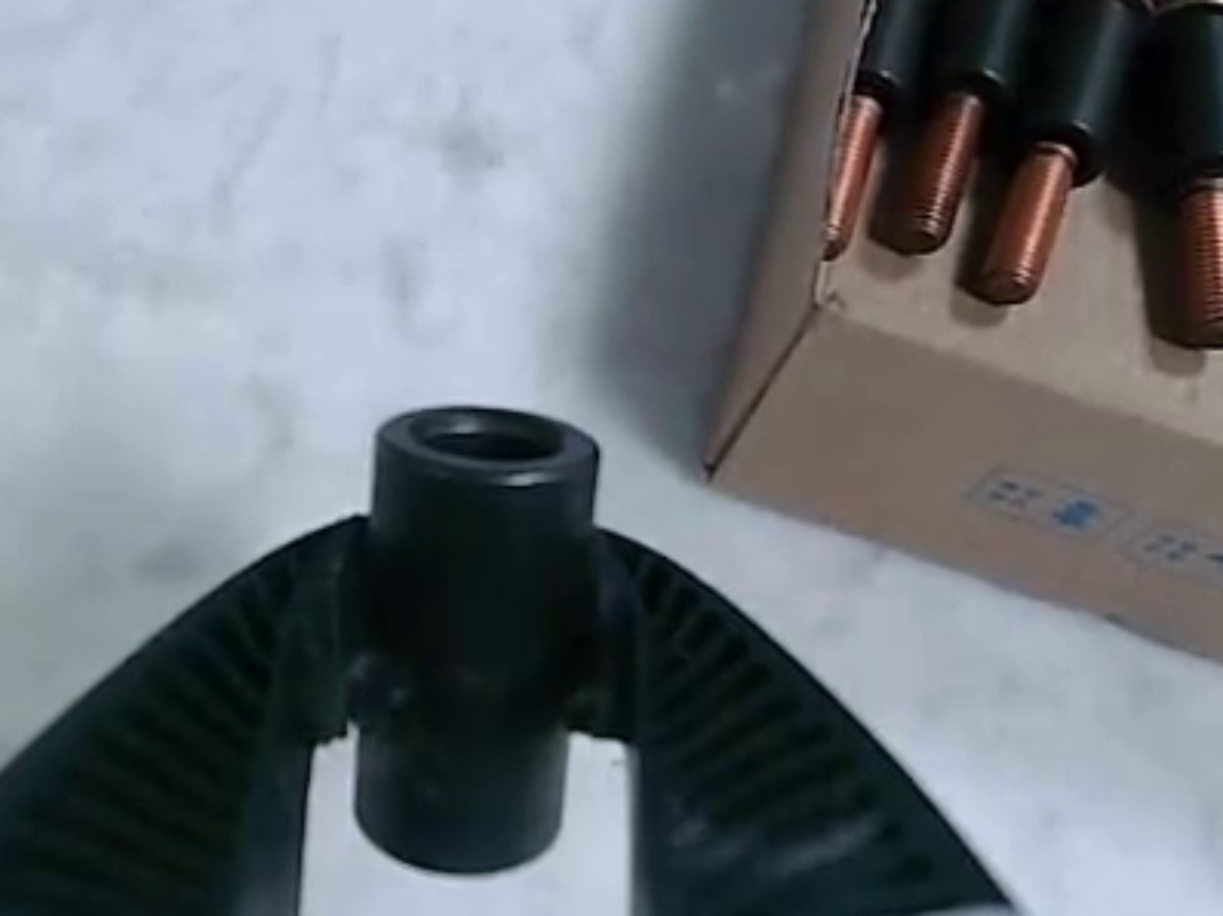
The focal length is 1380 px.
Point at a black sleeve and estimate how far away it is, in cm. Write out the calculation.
Pixel: (480, 622)
Opposite edges: (485, 410), (485, 871)
Apparent size = 871 − 410 = 461 px
Physical size ≈ 4.4 cm
Depth = focal length × physical size / apparent size = 1380 × 4.4 / 461 = 13.2 cm
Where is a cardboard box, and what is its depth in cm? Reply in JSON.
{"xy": [1135, 468], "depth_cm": 17.7}
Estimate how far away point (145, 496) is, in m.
0.200
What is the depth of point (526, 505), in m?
0.122
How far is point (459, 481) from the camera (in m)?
0.121
